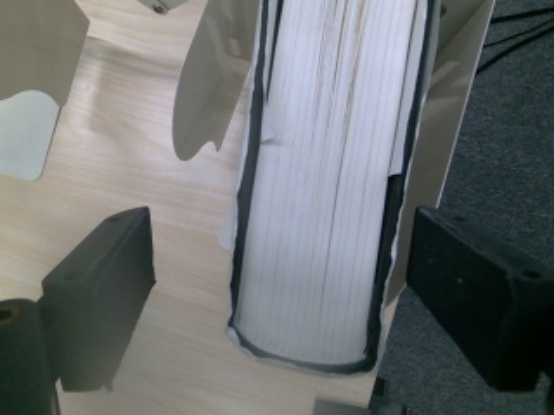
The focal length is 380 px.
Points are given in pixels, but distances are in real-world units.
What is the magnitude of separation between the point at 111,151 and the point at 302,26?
0.809ft

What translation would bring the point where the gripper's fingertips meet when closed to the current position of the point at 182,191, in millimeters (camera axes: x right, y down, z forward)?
(-77, -22, 189)

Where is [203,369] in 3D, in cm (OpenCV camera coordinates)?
(-5.8, 12.8, 29.2)

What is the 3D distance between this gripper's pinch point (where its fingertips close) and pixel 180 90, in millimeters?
88

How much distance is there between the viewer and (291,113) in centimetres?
10.2

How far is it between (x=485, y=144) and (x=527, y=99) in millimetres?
158

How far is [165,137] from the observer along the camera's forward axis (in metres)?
0.30

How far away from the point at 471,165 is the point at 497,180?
0.07m

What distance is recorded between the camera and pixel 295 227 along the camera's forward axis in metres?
0.10

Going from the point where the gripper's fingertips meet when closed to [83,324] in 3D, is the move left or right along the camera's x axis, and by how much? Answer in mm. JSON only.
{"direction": "left", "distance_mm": 35}

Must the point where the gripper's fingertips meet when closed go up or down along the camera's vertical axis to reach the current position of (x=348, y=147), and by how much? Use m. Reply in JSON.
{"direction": "up", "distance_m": 0.025}

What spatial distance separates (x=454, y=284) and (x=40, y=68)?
27.9 cm

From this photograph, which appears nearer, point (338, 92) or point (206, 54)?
point (338, 92)

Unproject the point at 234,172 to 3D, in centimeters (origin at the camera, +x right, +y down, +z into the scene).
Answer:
(-3.5, -2.9, 30.5)

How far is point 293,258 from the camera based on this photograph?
0.347ft

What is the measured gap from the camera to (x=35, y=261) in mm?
291

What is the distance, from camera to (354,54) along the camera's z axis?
0.10 m

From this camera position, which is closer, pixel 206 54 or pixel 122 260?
pixel 122 260

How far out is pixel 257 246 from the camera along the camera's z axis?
4.17 inches

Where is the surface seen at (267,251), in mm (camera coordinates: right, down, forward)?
(-3, 12, 106)

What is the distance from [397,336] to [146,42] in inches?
36.29

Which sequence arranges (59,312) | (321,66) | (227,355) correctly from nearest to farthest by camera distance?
(59,312), (321,66), (227,355)

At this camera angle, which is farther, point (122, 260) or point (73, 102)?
point (73, 102)

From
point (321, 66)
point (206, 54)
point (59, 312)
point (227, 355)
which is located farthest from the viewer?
point (227, 355)

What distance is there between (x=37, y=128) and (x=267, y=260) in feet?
0.95

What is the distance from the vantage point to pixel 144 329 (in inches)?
11.48

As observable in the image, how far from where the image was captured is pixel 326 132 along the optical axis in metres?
0.10
